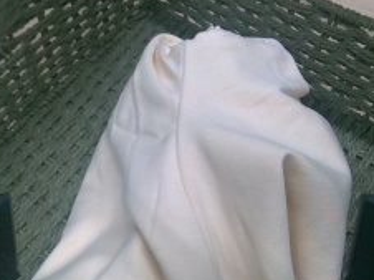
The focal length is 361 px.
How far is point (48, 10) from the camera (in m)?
0.214
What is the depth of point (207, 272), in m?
0.134
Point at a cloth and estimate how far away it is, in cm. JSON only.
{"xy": [197, 224], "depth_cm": 14.0}
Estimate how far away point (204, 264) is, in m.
0.135
